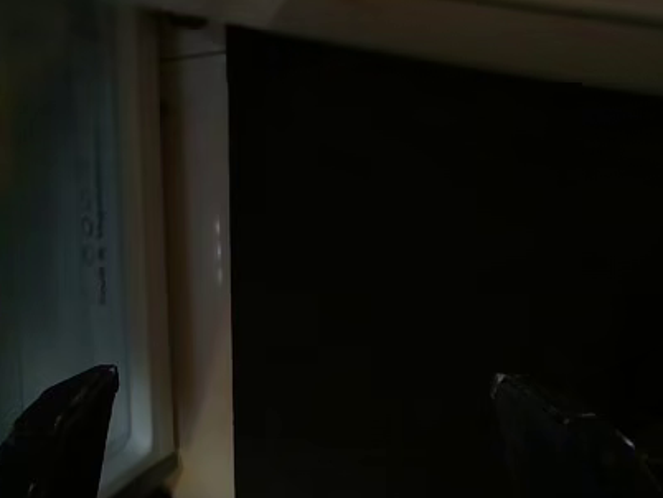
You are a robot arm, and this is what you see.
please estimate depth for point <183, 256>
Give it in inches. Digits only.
29.9
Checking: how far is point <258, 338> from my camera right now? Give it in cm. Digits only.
74.7
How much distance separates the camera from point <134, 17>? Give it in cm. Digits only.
67.9
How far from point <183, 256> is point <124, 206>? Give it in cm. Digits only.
11.0
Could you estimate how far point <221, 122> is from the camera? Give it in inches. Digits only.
29.9
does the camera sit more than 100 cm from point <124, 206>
no
